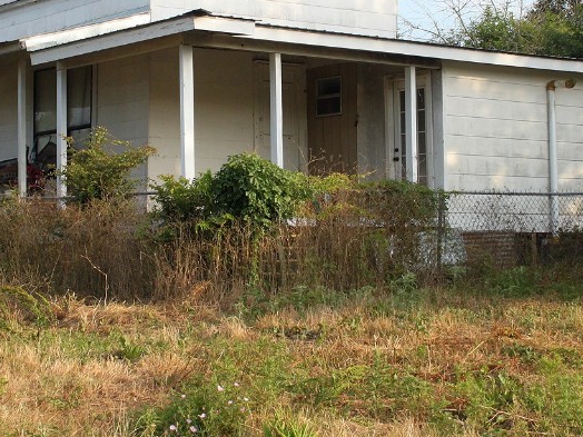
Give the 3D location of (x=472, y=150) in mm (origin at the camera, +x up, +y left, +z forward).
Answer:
(946, -2509, 16806)

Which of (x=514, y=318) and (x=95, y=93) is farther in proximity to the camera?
(x=95, y=93)

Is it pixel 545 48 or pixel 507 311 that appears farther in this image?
pixel 545 48

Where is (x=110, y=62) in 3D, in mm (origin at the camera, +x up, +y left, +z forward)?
(2272, 2640, 17443)

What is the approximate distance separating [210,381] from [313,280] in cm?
488

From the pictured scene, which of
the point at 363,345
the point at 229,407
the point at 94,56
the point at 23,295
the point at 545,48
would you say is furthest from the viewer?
the point at 545,48

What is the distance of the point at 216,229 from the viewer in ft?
42.5

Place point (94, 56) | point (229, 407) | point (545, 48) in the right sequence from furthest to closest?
point (545, 48)
point (94, 56)
point (229, 407)

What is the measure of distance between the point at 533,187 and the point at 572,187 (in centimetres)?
75

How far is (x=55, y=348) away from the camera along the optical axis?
32.3 feet

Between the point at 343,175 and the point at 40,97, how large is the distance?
670 centimetres

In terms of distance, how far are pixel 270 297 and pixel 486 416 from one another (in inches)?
185

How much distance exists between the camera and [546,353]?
9.15 meters

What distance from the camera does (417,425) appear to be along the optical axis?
7.52m

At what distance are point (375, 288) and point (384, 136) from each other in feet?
17.6

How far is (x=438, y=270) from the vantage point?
1346 centimetres

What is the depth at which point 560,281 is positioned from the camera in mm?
13362

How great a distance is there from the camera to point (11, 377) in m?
8.77

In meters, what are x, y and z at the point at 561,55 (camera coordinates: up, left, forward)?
(3.99, -6.58, 29.41)

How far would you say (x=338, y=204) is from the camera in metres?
13.3

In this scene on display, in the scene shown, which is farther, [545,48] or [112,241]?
[545,48]

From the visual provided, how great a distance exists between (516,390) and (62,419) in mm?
2954

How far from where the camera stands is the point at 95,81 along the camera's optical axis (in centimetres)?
1762
